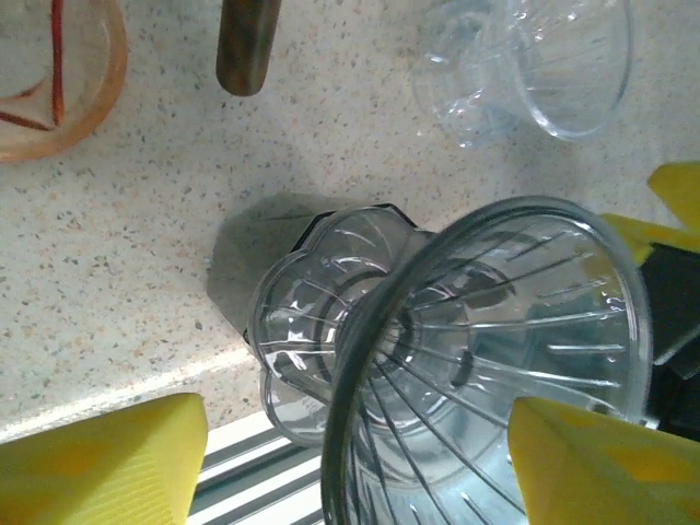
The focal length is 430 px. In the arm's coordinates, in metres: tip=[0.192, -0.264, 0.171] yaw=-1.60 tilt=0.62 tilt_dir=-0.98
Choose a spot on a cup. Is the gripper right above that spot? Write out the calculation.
Cup: pixel (290, 350)
Where the gripper would land: (268, 343)
Gap right in the picture ≈ 0.008 m
Gap up in the picture ≈ -0.004 m
Picture right, in the arm's axes = (cos(yaw), sin(yaw)) = (cos(-1.60), sin(-1.60)) = (-0.029, -1.000)
Picture up, in the arm's axes = (-sin(yaw), cos(yaw)) = (1.000, -0.029)
Move = gap right × picture right + gap up × picture up = 0.008 × (-0.029, -1.000) + (-0.004) × (1.000, -0.029) = (-0.004, -0.008) m
Goal = tip + move = (0.192, -0.264) + (-0.004, -0.008) = (0.188, -0.272) m
Distance to move = √((-0.004)² + (-0.008)²) = 0.009 m
Lined up (within 0.02 m)? 0.009 < 0.02, so yes
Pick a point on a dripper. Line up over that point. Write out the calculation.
Dripper: pixel (492, 350)
Where the gripper would land: (268, 343)
Gap right in the picture ≈ 0.071 m
Gap up in the picture ≈ -0.005 m
Picture right, in the arm's axes = (cos(yaw), sin(yaw)) = (cos(-1.60), sin(-1.60)) = (-0.029, -1.000)
Picture up, in the arm's axes = (-sin(yaw), cos(yaw)) = (1.000, -0.029)
Move = gap right × picture right + gap up × picture up = 0.071 × (-0.029, -1.000) + (-0.005) × (1.000, -0.029) = (-0.007, -0.071) m
Goal = tip + move = (0.192, -0.264) + (-0.007, -0.071) = (0.185, -0.335) m
Distance to move = √((-0.007)² + (-0.071)²) = 0.071 m
Lined up to begin with (within 0.02 m)? 0.071 ≥ 0.02, so no
